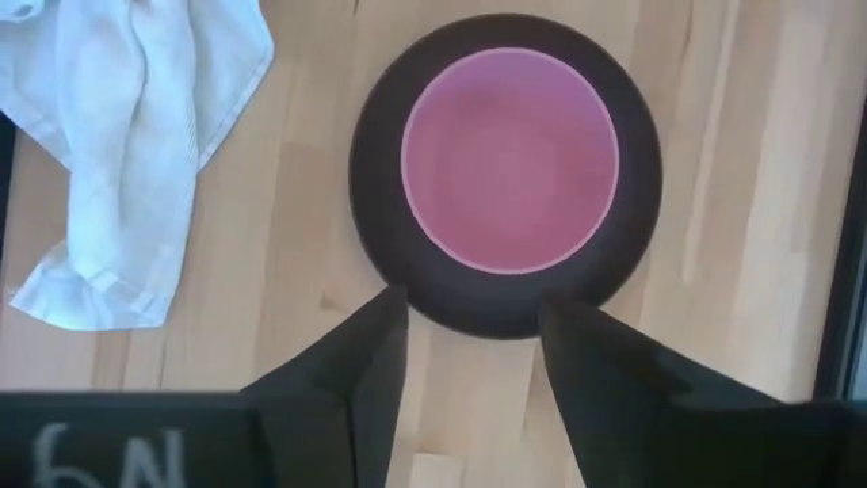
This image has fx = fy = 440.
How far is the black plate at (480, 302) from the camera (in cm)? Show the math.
Real span: about 25.0 cm
Edges: (360, 239), (646, 108)
Span in pixels = sqrt((646 - 360)^2 + (239 - 108)^2) = 315 px
Distance = focal length * real span / span in pixels = 440 * 25.0 / 315 = 34.9 cm
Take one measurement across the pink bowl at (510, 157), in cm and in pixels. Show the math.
Real span: about 15.1 cm
Edges: (510, 48), (510, 273)
Span in pixels = 273 - 48 = 225 px
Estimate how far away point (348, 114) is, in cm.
35.6
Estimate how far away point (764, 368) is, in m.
0.418
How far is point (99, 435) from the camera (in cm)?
3.6
